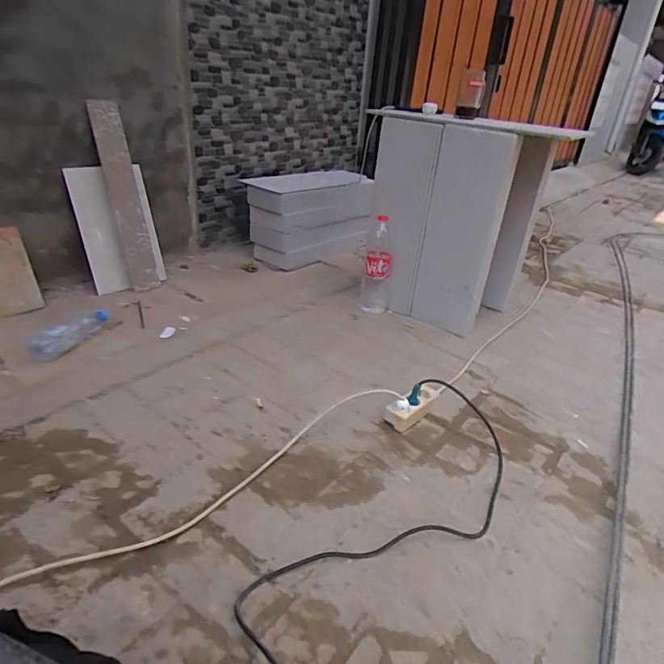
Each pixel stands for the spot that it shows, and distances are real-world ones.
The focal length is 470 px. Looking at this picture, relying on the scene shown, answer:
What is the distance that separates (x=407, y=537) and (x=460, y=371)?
0.617m

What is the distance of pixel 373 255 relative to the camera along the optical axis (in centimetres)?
157.5

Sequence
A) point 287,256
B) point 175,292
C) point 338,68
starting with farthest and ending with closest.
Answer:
point 338,68 > point 287,256 > point 175,292

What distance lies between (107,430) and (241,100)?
1746mm

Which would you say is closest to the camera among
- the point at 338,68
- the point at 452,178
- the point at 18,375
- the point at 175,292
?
the point at 18,375

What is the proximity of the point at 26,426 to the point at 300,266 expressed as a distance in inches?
49.66

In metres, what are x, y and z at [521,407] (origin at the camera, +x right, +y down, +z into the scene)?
(0.479, 0.191, 1.190)

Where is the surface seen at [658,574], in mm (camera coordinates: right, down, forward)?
(548, 407, 790)

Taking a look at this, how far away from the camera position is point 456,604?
0.714m

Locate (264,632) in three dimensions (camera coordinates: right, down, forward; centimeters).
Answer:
(-9.4, 42.0, 65.9)

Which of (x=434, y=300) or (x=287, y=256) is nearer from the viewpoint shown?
(x=434, y=300)

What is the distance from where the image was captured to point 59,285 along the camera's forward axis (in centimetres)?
174.9

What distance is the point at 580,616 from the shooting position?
70.7 cm

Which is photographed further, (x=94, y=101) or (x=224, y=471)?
(x=94, y=101)

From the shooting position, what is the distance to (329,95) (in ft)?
8.088

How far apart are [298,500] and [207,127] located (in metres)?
1.805

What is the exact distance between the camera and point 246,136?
2194 mm

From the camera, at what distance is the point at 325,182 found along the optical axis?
2.346 m

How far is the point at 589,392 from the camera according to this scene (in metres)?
1.283

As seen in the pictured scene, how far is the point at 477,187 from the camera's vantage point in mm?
1392

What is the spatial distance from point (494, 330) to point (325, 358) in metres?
0.597

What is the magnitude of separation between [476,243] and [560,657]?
1.049m

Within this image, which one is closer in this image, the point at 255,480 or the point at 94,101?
the point at 255,480
